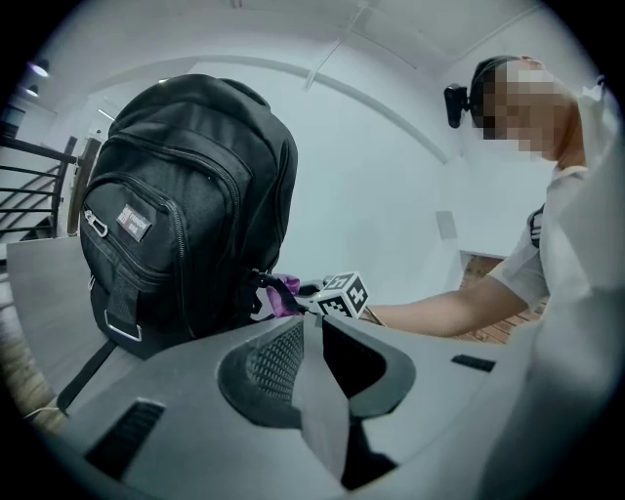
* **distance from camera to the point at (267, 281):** 226 mm
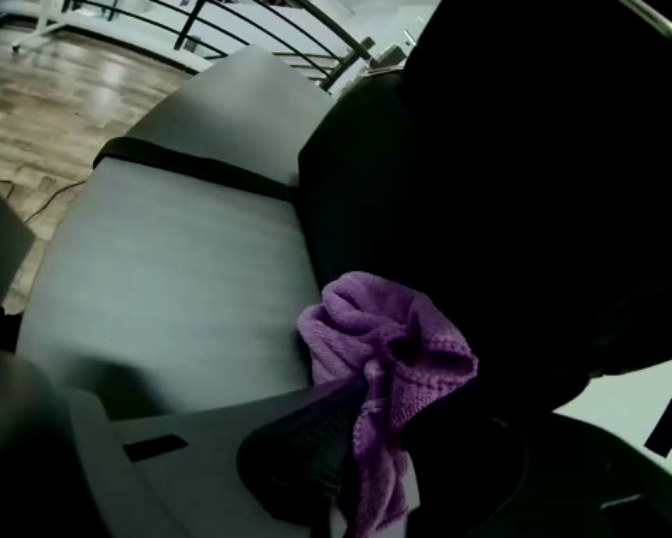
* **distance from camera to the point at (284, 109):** 314 mm
